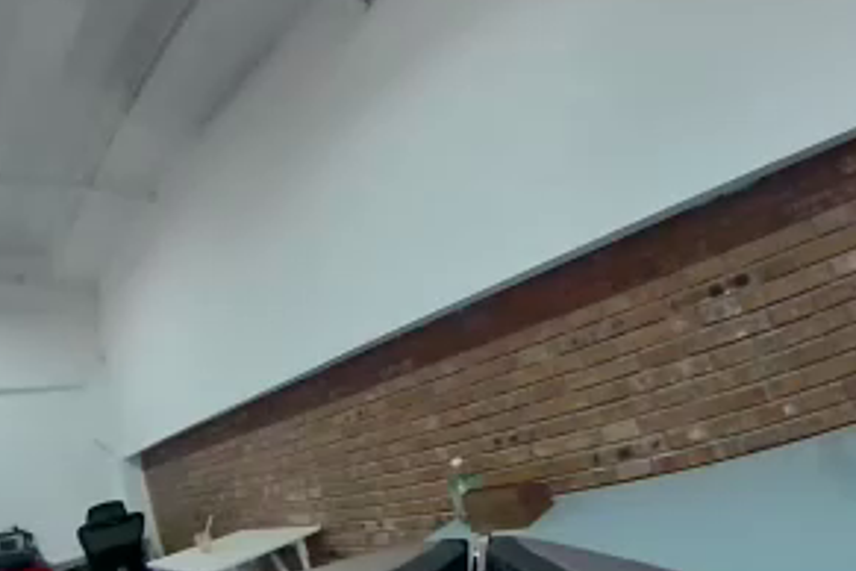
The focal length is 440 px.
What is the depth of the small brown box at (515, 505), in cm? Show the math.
Physical span ≈ 23.4 cm
Opposite edges: (467, 512), (551, 501)
Span in pixels = √((551 - 467)² + (512 - 501)²) = 85 px
Depth = focal length · physical span / span in pixels = 440 · 23.4 / 85 = 121.1 cm
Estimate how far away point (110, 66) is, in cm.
172.1
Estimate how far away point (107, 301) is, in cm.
338.5
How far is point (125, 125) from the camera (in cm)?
207.4
